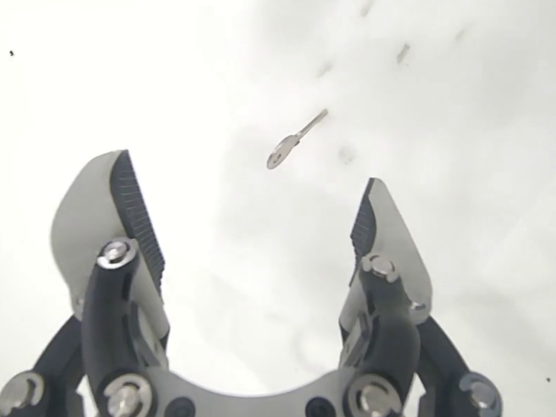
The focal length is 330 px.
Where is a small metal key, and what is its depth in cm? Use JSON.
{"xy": [287, 145], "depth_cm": 17.3}
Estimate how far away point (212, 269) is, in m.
0.207
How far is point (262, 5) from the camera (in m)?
0.163
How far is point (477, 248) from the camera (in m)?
0.150
